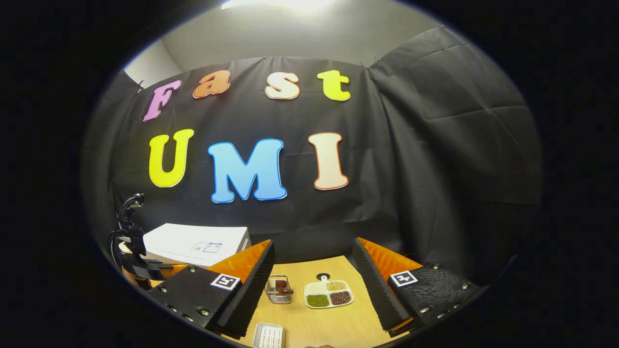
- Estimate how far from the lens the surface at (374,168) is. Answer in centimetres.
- 74.9 centimetres
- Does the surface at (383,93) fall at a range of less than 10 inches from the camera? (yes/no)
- no
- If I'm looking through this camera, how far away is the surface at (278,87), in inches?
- 27.1 inches
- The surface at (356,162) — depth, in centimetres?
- 75.5 centimetres
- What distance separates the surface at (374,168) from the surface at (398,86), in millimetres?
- 576 millimetres
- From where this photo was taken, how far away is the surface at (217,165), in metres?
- 0.601 metres
